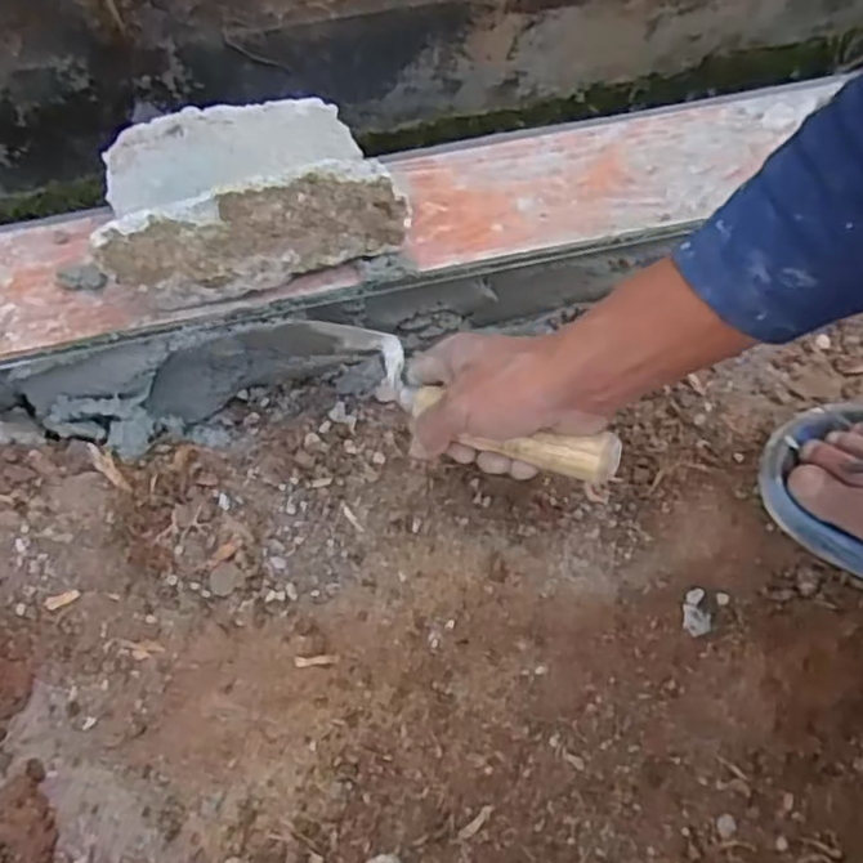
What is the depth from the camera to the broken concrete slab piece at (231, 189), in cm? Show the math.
Opposite edges: (91, 251), (408, 202)
True size across the line of sight ≈ 20.5 cm
Size in pixels = √((408 − 91)² + (251 − 202)²) = 321 px
Focal length ≈ 800 px
Depth = focal length × true size / size in pixels = 800 × 20.5 / 321 = 51.1 cm
